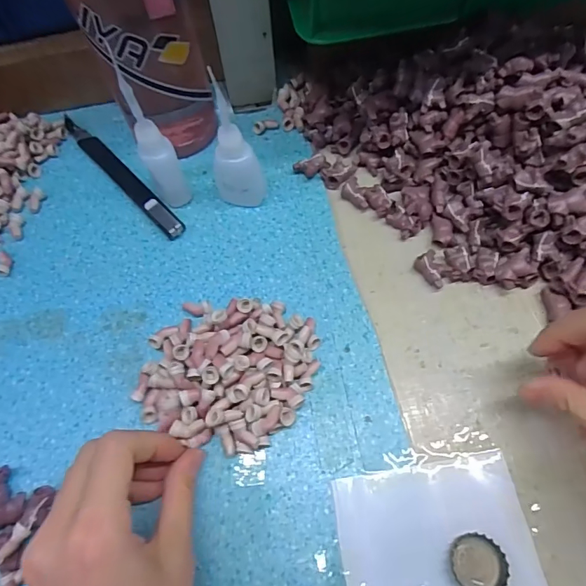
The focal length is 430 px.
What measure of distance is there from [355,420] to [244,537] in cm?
8.8

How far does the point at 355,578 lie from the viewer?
22.4 centimetres

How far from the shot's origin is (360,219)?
0.316m

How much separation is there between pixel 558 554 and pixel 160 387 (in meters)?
0.236

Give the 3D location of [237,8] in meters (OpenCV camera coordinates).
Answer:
(-0.042, -0.215, 0.328)

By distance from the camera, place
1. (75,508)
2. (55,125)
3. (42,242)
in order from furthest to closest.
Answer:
(55,125), (42,242), (75,508)

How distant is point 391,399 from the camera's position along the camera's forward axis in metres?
0.263

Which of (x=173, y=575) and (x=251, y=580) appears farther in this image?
(x=251, y=580)

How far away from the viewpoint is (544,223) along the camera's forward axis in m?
0.271

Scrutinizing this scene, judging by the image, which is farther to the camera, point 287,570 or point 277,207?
point 277,207

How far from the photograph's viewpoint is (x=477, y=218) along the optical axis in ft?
0.978

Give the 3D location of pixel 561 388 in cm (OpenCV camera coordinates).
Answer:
(13.5, 4.8, 21.9)

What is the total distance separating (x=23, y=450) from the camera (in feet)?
0.849

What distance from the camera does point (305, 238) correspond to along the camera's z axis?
1.024 feet

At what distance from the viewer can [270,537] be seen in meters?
0.236

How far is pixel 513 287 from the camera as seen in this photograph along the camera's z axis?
0.280 m

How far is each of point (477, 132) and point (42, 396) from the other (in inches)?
13.45

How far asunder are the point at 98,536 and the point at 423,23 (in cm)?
35.4

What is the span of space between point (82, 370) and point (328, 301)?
165 millimetres

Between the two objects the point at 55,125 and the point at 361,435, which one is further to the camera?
the point at 55,125

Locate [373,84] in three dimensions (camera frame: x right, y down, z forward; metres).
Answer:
(0.060, -0.155, 0.324)

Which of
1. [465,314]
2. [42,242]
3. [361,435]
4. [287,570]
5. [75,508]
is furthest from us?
[42,242]

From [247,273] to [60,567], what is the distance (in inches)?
7.48
